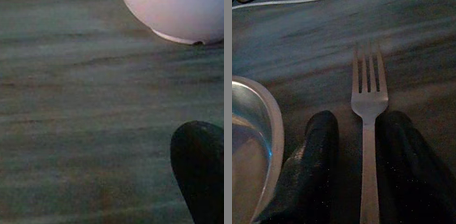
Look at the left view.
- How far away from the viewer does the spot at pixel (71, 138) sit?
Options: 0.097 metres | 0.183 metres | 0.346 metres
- 0.183 metres
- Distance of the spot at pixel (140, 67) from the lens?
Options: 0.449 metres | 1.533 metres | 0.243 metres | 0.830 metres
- 0.243 metres
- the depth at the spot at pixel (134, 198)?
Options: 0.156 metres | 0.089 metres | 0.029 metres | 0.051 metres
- 0.156 metres
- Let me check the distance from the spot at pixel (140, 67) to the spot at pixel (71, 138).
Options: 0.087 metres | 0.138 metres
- 0.087 metres
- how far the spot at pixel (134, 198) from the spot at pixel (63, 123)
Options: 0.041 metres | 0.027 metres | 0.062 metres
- 0.062 metres
